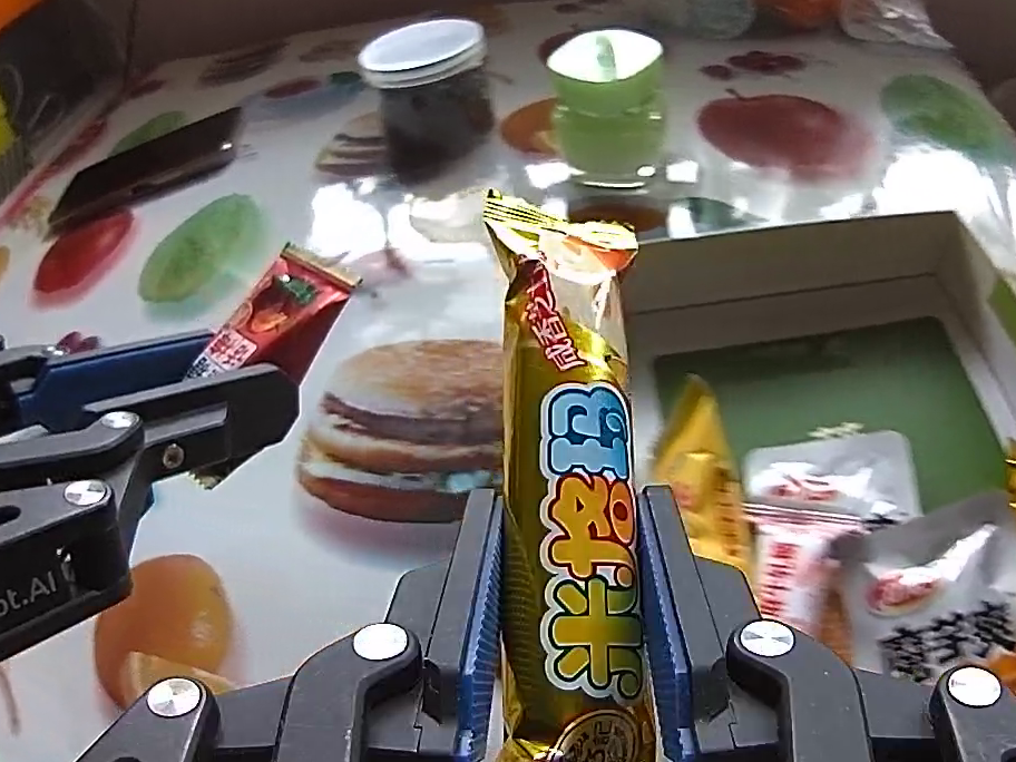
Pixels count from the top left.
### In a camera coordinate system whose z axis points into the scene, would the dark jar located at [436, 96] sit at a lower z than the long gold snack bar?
no

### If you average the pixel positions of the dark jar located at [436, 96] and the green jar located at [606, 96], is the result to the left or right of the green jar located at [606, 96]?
left

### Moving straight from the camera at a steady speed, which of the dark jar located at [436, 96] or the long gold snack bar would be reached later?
the dark jar

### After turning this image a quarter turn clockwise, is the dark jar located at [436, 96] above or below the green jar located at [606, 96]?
above

